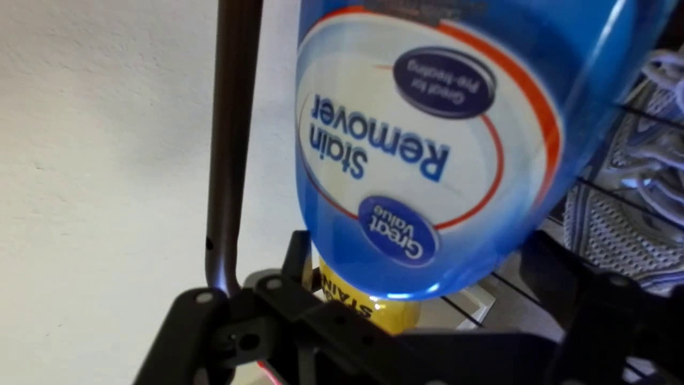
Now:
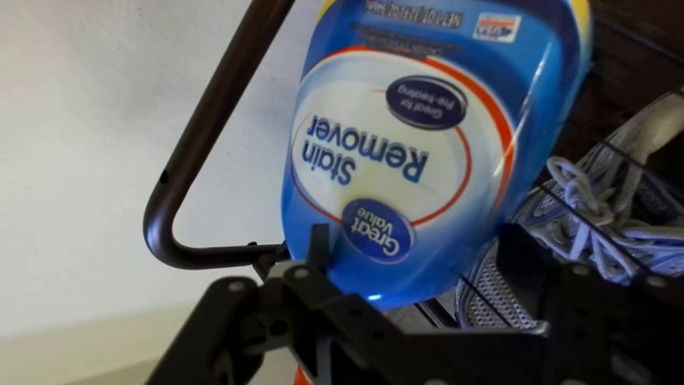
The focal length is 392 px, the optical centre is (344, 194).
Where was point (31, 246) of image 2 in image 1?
[154, 298]
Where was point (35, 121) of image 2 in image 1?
[112, 195]
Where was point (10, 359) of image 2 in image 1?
out of view
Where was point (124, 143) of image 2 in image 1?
[192, 185]
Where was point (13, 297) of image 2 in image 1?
hidden
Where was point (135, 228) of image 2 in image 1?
hidden
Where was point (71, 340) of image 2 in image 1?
hidden
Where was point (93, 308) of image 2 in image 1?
hidden
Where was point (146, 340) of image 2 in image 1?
hidden
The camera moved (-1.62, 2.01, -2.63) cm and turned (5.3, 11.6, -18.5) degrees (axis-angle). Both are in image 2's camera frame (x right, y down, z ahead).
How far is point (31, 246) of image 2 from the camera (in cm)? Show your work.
Same point in image 1: (154, 298)
Lens distortion: small
Corrected for the turn = (154, 298) rotated by (-5.3, -11.6, 18.5) degrees = (3, 263)
Shift in x = 3 − 31 = -28 px
Pixels from centre = 3 − 344 = -341 px
Depth = (focal length × move right − pixels from centre × move ahead) / shift = (392 × (-1.62) − (-341) × (-2.63)) / (-28) = (-635.04 − 896.83) / (-28) = -1531.87 / (-28) = 54.7 cm
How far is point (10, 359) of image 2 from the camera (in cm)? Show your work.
Same point in image 1: out of view, so can't triangulate
Estimated depth ≈ 65.6 cm
